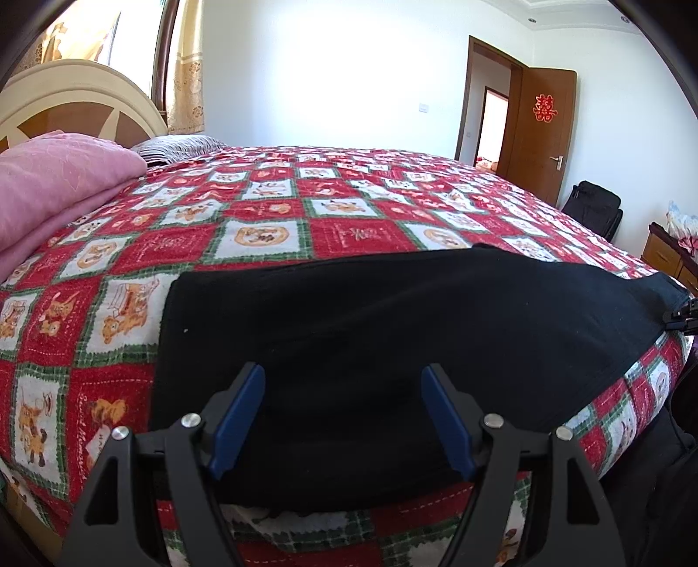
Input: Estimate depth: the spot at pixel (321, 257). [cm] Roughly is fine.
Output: 21 centimeters
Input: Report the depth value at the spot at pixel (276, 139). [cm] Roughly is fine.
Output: 197 centimeters
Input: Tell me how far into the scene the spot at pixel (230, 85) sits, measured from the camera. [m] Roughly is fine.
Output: 1.57 meters
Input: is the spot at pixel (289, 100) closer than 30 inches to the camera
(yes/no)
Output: no
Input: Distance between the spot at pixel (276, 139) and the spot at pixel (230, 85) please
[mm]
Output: 691 millimeters
